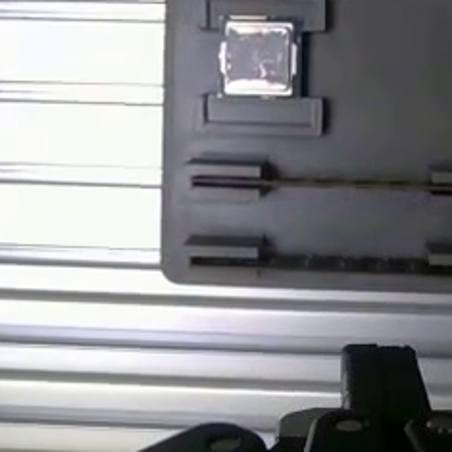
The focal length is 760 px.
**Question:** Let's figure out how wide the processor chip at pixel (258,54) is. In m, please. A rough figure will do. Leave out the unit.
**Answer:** 0.03

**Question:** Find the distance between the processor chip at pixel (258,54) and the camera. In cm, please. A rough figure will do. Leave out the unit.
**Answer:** 34

